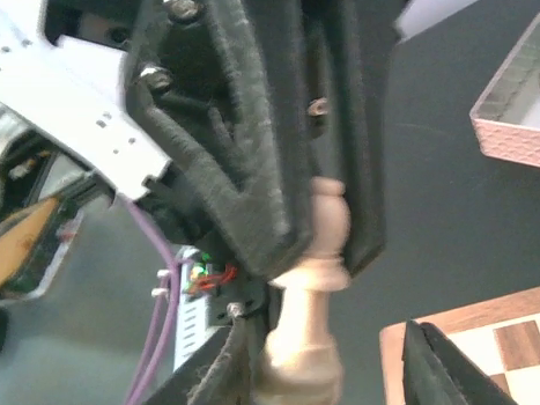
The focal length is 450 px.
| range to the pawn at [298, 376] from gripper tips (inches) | 0.7 |
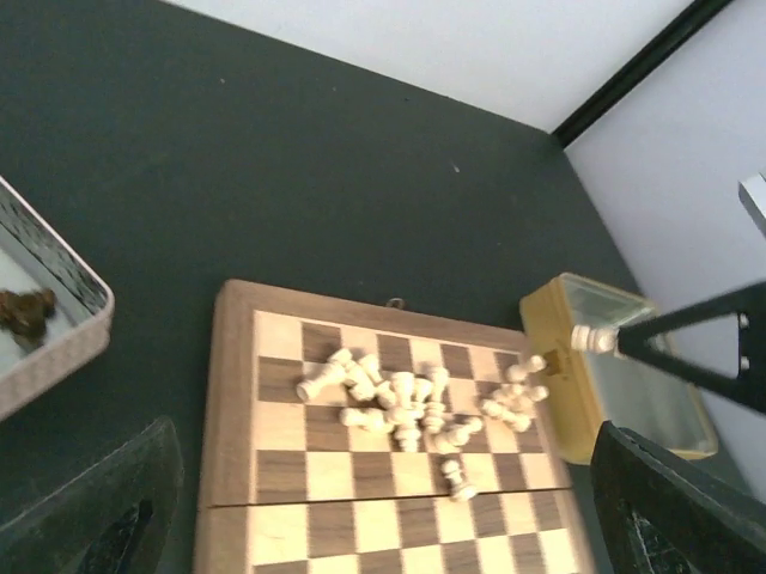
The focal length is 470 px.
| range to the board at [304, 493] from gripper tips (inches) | 8.0 |
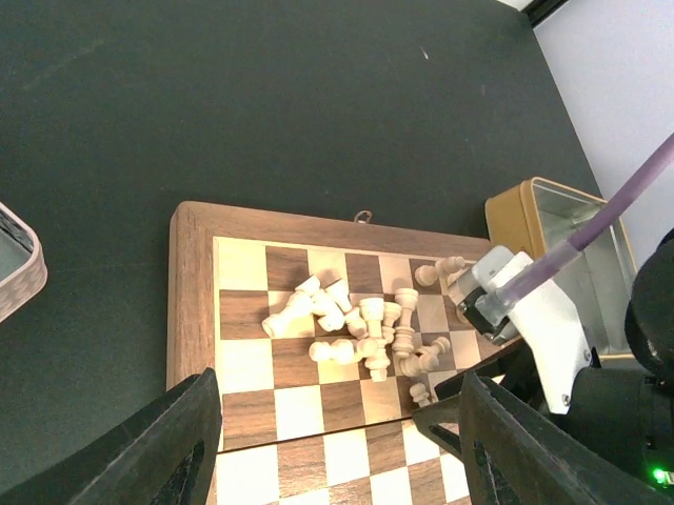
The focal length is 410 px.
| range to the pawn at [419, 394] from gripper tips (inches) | 8.3 |
